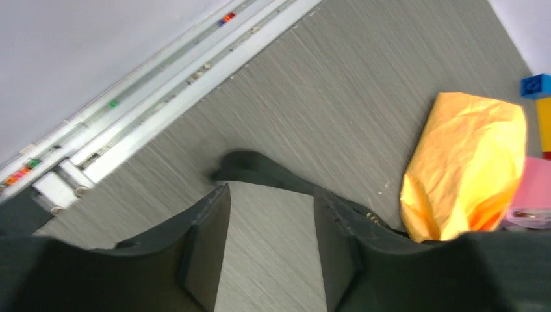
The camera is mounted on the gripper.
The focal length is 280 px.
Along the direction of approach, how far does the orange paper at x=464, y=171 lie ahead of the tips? ~123 millimetres
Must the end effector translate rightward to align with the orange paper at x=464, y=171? yep
